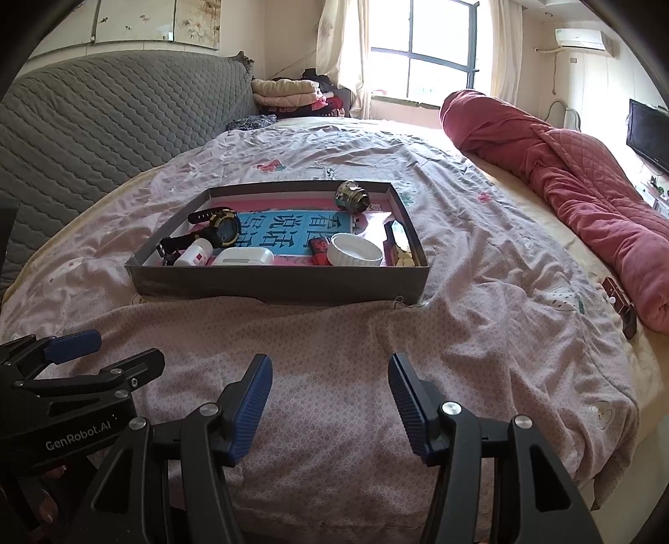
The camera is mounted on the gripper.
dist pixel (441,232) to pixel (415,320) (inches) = 6.9
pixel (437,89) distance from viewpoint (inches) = 96.0
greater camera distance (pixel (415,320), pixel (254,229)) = pixel (254,229)
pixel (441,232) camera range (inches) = 12.4
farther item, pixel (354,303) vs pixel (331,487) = pixel (354,303)
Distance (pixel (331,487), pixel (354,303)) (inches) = 5.7
